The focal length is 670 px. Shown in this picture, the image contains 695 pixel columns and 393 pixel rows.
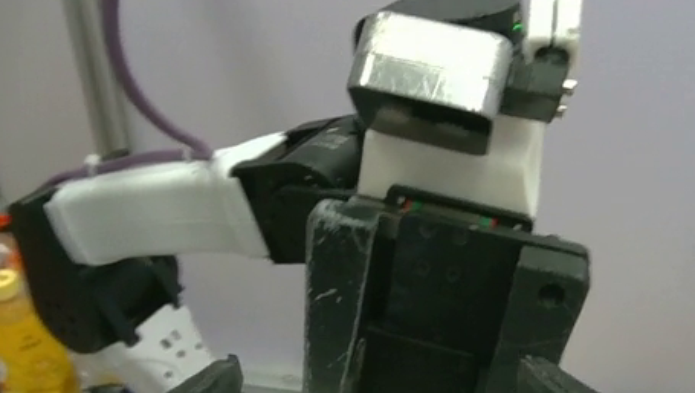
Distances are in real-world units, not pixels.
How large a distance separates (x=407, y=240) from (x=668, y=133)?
49.8 cm

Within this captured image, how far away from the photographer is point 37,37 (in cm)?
82.6

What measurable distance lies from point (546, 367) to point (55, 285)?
41.8 cm

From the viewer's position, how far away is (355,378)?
0.744 ft

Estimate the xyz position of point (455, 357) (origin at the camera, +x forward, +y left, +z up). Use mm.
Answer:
(231, -38, -57)

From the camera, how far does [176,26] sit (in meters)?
0.70

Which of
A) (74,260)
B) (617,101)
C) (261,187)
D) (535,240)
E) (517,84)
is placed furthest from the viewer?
(617,101)

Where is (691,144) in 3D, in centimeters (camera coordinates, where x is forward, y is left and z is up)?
(61.9, -33.2, 5.0)

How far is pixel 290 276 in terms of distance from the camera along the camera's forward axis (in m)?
0.83

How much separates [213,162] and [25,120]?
62.1 centimetres

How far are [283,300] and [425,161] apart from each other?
0.65 metres

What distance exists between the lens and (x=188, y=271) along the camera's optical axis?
2.839ft

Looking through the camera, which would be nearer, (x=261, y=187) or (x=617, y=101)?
(x=261, y=187)

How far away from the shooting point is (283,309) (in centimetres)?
85.4

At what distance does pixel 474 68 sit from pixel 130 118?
631 millimetres

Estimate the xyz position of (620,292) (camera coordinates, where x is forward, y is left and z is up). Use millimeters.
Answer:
(710, -302, -106)

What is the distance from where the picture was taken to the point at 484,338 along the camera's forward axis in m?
0.23

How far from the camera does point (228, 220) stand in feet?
1.23

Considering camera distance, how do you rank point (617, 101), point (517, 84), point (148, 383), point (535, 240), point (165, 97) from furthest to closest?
point (165, 97) > point (617, 101) > point (148, 383) > point (535, 240) > point (517, 84)

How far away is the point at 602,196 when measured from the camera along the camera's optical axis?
0.66 m

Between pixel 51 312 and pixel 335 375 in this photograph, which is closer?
pixel 335 375

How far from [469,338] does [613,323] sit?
1.878ft

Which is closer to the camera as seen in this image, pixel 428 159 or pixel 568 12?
pixel 568 12
